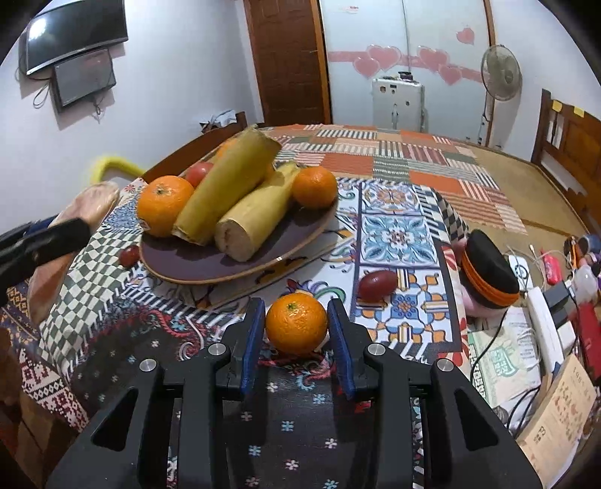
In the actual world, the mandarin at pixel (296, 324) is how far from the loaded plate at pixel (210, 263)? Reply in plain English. The Euclidean distance from the mandarin at pixel (296, 324) to the loaded plate at pixel (210, 263) measures 9.6 centimetres.
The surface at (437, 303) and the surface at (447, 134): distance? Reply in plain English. Going straight from the surface at (437, 303) to the surface at (447, 134) covers 212.5 centimetres.
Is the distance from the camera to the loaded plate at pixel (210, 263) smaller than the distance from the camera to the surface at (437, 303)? no
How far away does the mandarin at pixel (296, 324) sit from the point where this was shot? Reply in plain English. From the viewpoint of this photo, the mandarin at pixel (296, 324) is 10.7 centimetres away.
